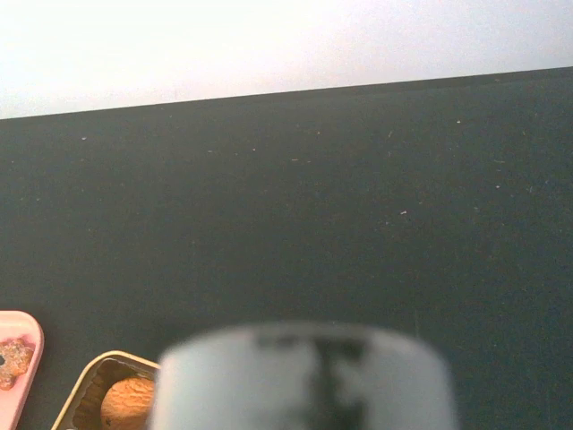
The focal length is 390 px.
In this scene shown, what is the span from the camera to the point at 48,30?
1.327ft

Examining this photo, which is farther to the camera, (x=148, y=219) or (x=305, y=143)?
(x=305, y=143)

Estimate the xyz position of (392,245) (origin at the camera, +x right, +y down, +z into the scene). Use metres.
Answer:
(0.089, 0.026, 0.335)

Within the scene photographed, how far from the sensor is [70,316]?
309mm

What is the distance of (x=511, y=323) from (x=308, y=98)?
0.998ft

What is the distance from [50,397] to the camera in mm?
271

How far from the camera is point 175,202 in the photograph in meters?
0.374

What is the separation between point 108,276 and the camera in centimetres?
32.9

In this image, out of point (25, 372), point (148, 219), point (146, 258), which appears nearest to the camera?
point (25, 372)

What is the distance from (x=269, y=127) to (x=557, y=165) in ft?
0.913

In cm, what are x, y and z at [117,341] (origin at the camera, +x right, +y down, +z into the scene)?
(-13.3, 10.0, 29.4)

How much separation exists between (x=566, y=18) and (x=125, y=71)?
0.492m

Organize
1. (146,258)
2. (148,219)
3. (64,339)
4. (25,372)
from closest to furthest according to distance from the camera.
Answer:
(25,372), (64,339), (146,258), (148,219)

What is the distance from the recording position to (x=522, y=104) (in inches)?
16.91

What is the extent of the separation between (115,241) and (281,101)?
0.801 feet

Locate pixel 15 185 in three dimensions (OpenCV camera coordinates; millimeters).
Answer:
(-298, -32, 401)

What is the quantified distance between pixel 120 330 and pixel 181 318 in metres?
0.050

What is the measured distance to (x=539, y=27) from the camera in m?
0.442

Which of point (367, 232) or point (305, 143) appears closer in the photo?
point (367, 232)

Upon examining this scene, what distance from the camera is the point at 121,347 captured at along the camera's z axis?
292mm

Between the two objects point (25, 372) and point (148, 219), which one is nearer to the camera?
point (25, 372)

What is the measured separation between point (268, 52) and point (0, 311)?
373 mm

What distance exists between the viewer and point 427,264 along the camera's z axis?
0.323 metres
